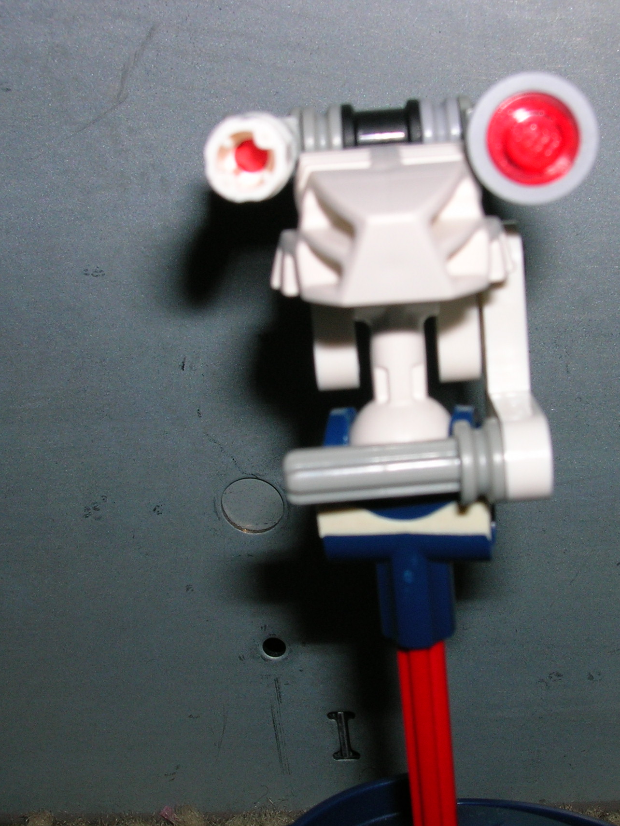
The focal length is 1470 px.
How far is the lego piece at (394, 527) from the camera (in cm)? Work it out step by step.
Edges: (325, 433), (492, 552)
Actual size ≈ 2.0 cm
Apparent size = √((492 − 325)² + (552 − 433)²) = 205 px
Depth = focal length × actual size / apparent size = 1470 × 2.0 / 205 = 14.3 cm
